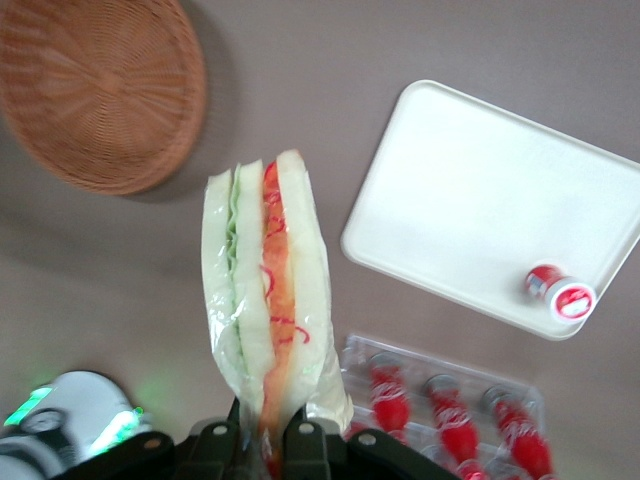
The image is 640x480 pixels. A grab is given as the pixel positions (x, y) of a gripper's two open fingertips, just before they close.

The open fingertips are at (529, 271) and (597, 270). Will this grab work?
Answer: No

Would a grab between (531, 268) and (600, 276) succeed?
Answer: No

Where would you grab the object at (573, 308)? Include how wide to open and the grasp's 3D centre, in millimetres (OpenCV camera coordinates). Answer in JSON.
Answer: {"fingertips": [[539, 313], [580, 272]], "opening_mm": 75, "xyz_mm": [321, 66, 522]}

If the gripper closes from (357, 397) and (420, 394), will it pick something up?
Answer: Yes

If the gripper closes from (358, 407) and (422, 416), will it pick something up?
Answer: Yes

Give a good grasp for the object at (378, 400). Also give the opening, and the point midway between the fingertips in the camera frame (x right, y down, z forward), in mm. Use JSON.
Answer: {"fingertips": [[364, 408], [415, 409]], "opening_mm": 71, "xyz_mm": [94, 231, 544]}

